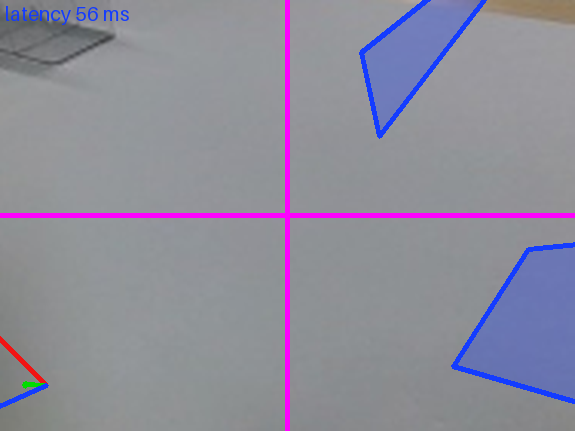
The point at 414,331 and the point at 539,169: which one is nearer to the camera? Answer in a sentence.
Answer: I'd say the point at 414,331.
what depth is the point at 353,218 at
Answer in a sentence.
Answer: That's 27 centimeters.
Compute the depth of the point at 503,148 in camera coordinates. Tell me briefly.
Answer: About 31 centimeters from the camera.
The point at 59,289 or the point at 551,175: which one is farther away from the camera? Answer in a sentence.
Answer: The point at 551,175 is further.
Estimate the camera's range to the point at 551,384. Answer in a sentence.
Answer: The camera is 20 centimeters from the point at 551,384.
